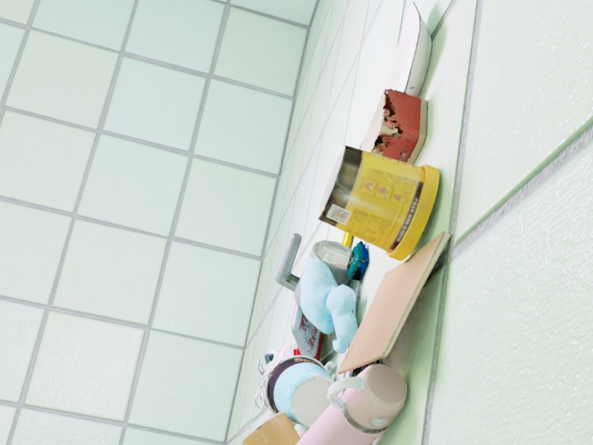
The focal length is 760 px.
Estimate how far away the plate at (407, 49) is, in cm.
111.4
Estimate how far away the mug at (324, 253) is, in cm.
127.4
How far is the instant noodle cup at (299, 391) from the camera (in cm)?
116.3
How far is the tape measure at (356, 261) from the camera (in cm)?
119.0
